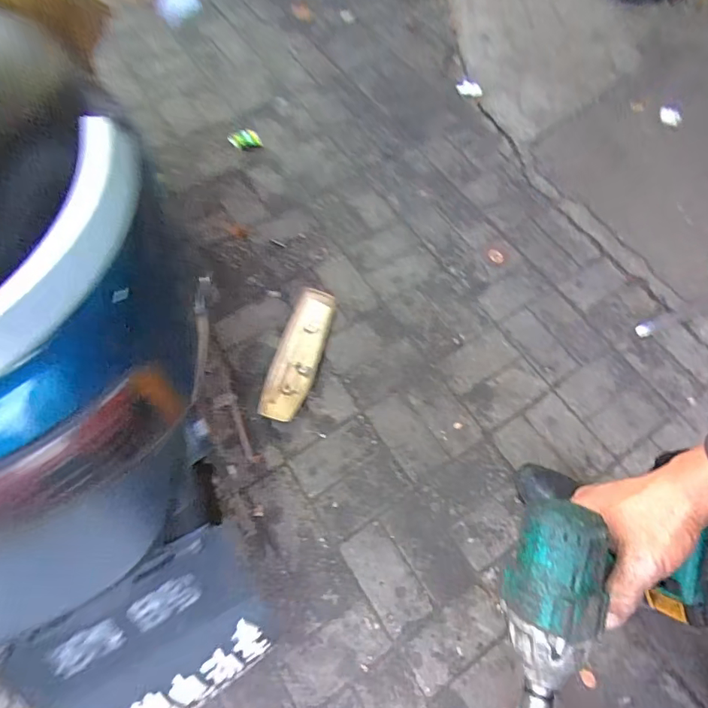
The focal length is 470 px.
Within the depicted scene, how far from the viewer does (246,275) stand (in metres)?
1.20

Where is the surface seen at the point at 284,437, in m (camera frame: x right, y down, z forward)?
(-0.151, 0.182, 1.025)

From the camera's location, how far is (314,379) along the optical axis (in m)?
1.09

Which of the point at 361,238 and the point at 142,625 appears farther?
the point at 361,238

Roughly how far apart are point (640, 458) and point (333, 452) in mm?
671

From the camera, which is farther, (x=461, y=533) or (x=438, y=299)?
(x=438, y=299)

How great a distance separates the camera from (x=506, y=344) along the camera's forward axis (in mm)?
1154

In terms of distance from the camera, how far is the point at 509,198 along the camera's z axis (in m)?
1.37

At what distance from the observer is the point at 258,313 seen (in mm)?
1173

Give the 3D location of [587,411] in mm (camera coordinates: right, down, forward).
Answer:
(537, 132, 1087)

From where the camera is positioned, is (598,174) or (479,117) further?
(479,117)

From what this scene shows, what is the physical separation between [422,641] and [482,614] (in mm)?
123

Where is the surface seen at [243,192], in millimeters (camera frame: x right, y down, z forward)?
(-310, -454, 1328)

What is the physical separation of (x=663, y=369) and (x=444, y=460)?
0.59m

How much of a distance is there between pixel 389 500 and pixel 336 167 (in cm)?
97.4

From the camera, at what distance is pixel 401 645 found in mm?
863

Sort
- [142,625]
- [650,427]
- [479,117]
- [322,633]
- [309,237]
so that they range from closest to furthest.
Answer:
1. [142,625]
2. [322,633]
3. [650,427]
4. [309,237]
5. [479,117]

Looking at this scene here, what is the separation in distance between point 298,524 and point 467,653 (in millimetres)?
388

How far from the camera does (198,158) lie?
1.44 metres

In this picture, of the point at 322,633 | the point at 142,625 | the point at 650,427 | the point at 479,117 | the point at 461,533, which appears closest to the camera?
the point at 142,625

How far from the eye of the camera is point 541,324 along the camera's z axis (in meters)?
1.18

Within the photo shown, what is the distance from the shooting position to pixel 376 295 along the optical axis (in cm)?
120.3

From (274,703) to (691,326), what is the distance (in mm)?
1258
